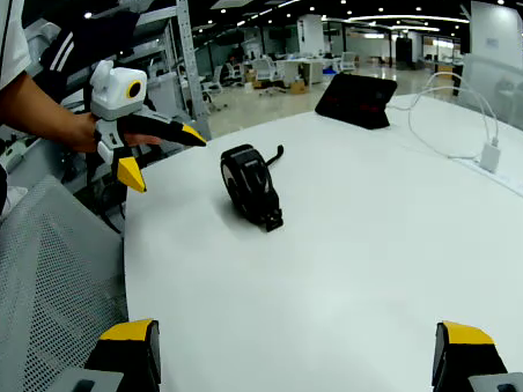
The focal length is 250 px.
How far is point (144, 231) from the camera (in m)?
0.31
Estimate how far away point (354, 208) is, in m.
0.31
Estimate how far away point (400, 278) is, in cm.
21.6
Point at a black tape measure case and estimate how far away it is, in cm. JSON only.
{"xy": [247, 179], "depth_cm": 27.7}
